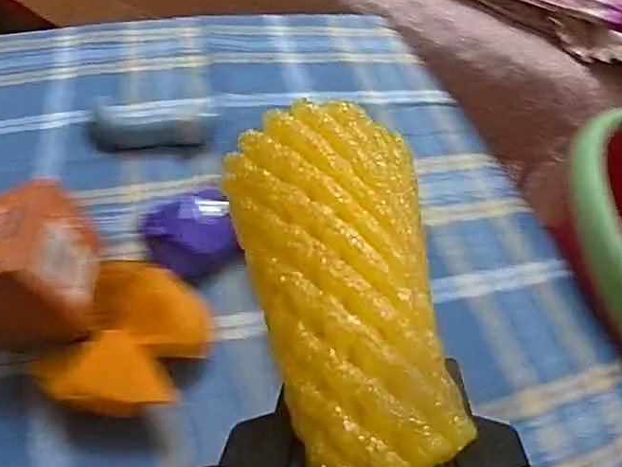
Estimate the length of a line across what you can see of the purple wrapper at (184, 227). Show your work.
Actual span ≈ 3.8 cm
Edge pixels: (176, 197), (201, 281)
Apparent span = sqrt((201 - 176)^2 + (281 - 197)^2) = 88 px
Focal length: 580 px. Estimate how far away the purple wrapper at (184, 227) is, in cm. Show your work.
Depth = focal length * actual span / apparent span = 580 * 3.8 / 88 = 25.0 cm
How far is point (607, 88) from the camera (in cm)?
66.6
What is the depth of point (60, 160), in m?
0.271
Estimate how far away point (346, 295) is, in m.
0.090
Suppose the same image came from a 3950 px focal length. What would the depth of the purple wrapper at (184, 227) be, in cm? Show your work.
Depth = focal length * actual span / apparent span = 3950 * 3.8 / 88 = 170.6 cm
